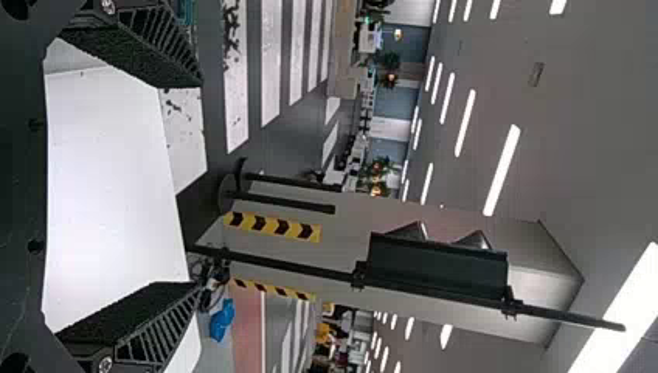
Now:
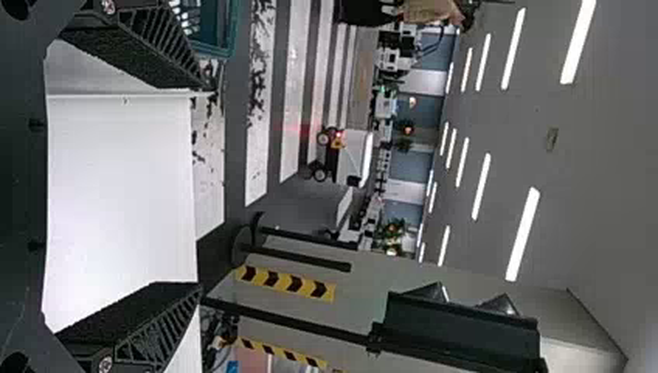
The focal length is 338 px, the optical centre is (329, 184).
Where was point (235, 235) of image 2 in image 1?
[219, 183]
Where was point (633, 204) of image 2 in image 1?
[606, 141]
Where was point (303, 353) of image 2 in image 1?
[293, 289]
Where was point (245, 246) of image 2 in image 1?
[231, 193]
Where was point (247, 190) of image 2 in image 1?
[228, 137]
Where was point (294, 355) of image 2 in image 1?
[284, 290]
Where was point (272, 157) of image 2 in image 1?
[252, 101]
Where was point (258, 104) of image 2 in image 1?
[233, 45]
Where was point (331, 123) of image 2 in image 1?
[312, 60]
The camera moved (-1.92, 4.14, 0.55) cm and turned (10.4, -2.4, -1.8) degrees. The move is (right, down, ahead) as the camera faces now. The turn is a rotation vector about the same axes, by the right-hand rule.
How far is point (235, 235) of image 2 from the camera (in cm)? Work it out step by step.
Same point in image 1: (219, 183)
Lens distortion: small
Corrected for the turn = (219, 183) rotated by (-10.4, 2.4, 1.8) degrees = (232, 241)
Parallax in y = 241 − 235 = 6 px, too small to triangulate
Estimated depth ≈ 255.2 cm
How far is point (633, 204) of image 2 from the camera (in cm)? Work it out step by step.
Same point in image 1: (606, 141)
Lens distortion: small
Corrected for the turn = (606, 141) rotated by (-10.4, 2.4, 1.8) degrees = (630, 211)
Parallax in y = 211 − 204 = 7 px, too small to triangulate
Estimated depth ≈ 226.0 cm
